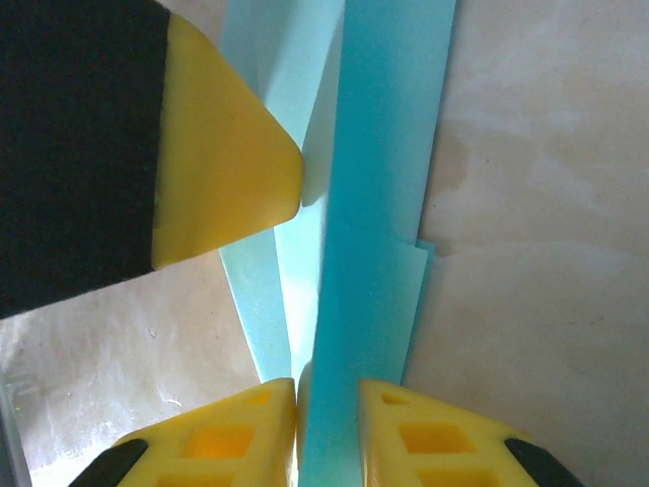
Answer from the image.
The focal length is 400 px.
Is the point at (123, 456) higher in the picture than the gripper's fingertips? no
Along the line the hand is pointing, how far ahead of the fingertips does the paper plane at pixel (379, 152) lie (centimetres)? 2.3 centimetres
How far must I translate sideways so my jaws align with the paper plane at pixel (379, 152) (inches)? 0.5 inches right
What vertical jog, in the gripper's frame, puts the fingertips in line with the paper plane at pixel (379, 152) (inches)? 2.1 inches up
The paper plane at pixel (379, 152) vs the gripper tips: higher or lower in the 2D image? higher
